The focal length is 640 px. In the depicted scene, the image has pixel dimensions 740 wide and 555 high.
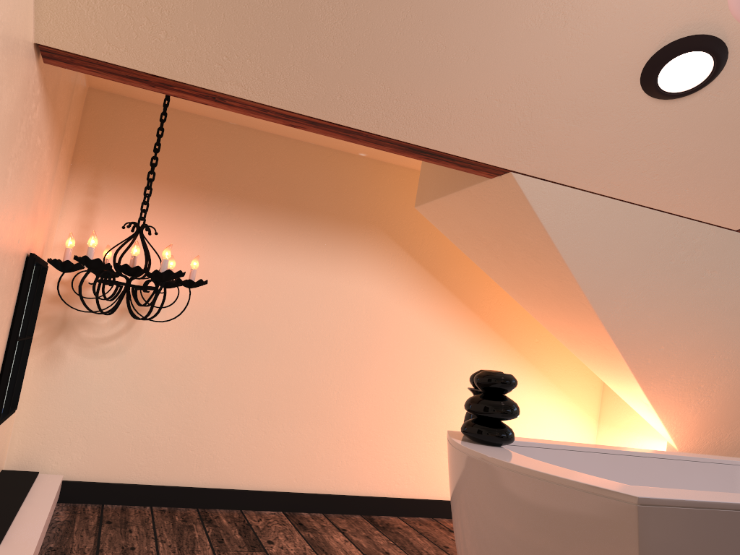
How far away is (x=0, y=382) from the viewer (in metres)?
2.27

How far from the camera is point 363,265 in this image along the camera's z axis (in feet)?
11.4

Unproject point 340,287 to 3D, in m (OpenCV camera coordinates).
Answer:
(-0.16, -0.08, 3.41)

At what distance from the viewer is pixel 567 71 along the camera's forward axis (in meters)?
1.91

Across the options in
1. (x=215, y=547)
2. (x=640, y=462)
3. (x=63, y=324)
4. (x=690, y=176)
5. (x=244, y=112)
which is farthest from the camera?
(x=63, y=324)

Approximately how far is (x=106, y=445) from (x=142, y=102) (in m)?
1.65

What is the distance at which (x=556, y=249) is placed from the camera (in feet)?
8.17

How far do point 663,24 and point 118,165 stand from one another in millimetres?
2377

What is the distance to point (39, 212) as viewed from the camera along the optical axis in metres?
2.38

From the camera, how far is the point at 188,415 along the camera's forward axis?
3126 mm

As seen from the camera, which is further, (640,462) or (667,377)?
(667,377)

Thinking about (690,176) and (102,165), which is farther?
(102,165)

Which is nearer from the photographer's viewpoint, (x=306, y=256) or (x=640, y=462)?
(x=640, y=462)

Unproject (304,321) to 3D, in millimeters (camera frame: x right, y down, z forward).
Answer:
(-341, 98, 3336)

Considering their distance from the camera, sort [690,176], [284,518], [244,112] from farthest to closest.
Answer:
[284,518], [690,176], [244,112]

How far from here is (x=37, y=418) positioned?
2.89 metres

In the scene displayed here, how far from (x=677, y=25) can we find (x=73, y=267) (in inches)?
88.9

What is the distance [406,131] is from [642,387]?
1.87m

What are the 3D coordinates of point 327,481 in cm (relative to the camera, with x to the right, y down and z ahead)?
(-22, 94, 339)

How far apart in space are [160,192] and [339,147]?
951mm

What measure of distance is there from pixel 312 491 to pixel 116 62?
2.32 meters

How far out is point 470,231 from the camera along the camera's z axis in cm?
282

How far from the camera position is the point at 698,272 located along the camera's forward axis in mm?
2709
